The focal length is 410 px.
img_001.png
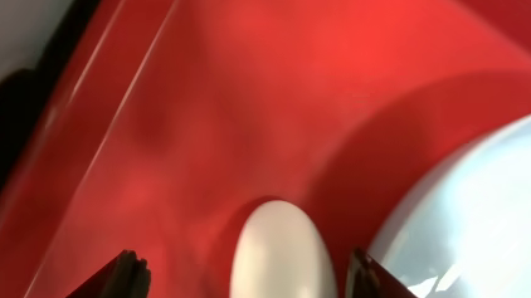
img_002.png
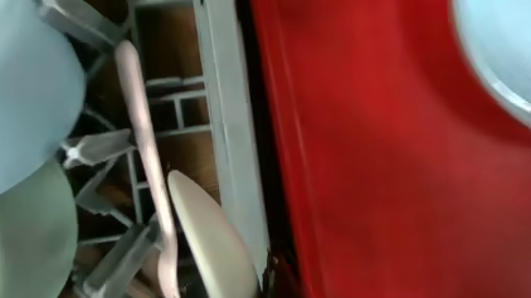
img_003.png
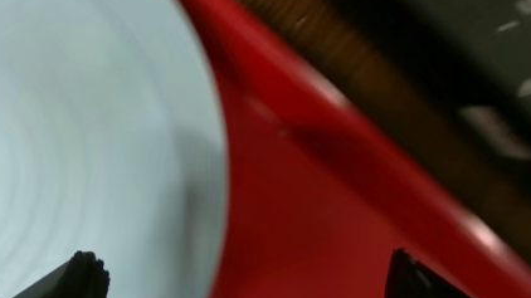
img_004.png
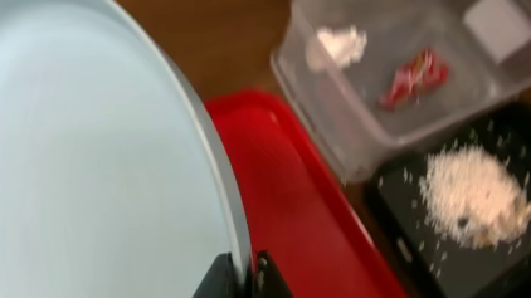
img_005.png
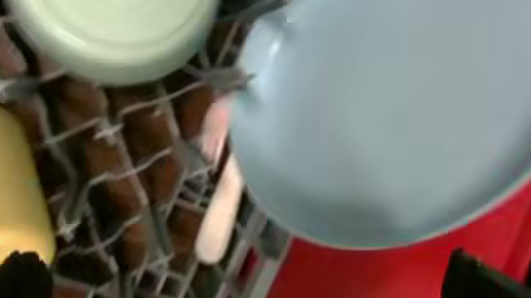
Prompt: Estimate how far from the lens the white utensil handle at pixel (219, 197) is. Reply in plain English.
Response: That's 280 mm.

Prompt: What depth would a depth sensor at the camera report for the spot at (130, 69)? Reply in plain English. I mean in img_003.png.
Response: It's about 122 mm away.

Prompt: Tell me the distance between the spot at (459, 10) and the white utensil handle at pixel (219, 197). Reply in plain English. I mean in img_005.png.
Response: Estimated: 180 mm.

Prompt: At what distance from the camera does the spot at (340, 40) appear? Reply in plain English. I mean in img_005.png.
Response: I'd estimate 244 mm.

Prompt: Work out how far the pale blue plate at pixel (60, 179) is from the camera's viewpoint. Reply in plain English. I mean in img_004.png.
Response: The camera is 147 mm from the pale blue plate at pixel (60, 179).

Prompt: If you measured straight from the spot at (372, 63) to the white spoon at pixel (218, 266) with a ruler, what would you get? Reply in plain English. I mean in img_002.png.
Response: I'd say 189 mm.

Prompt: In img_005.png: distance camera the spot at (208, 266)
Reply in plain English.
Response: Roughly 301 mm.

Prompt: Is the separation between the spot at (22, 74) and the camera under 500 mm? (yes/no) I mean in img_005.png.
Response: Yes.

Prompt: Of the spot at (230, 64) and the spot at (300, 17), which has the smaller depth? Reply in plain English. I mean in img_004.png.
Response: Looks like the spot at (300, 17).

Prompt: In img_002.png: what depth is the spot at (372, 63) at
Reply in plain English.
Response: 238 mm from the camera.

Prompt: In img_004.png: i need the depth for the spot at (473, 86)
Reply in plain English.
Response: The camera is 561 mm from the spot at (473, 86).

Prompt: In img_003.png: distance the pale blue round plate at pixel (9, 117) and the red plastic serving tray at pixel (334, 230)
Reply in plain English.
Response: That's roughly 103 mm.

